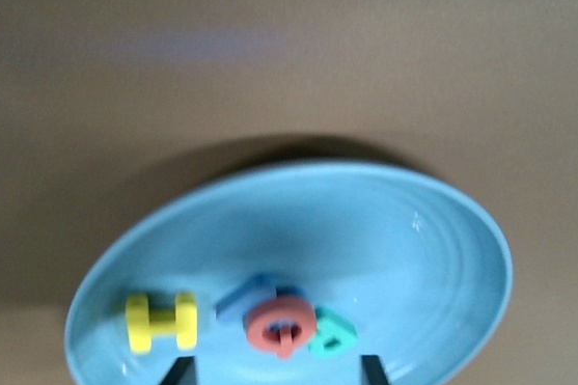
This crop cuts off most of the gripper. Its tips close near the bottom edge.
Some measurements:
Q1. How big is the sideways gap from the hand to the blue plate at <384, 245>, and which way? (Unit: m)
A1. 0.046 m to the right.

Q2. What's the depth of the blue plate at <384, 245> in this frame? (Unit: m)
A2. 0.180 m.

Q3. Vertical misalignment, gripper frame, to the blue plate at <384, 245>: how much and which way? (Unit: m)
A3. 0.048 m up.

